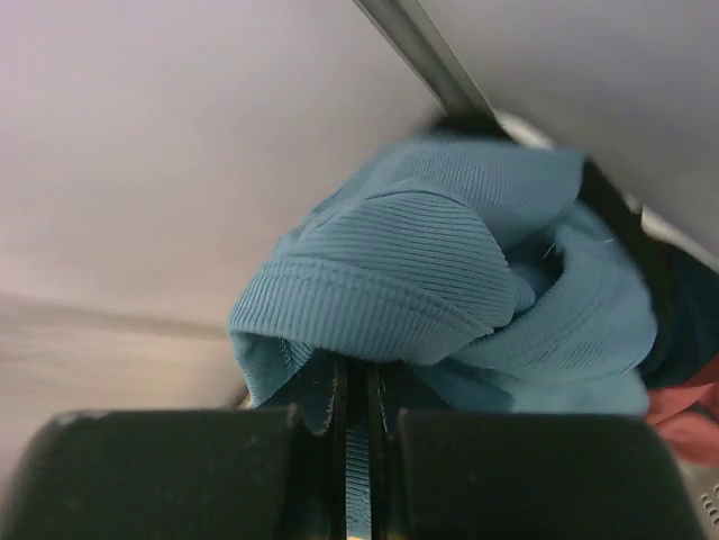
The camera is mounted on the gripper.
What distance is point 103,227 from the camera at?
around 33.3 cm
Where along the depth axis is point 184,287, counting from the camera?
around 42.0 cm
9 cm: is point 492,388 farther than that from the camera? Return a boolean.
true
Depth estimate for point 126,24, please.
around 25.5 cm
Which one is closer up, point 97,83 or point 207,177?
point 97,83
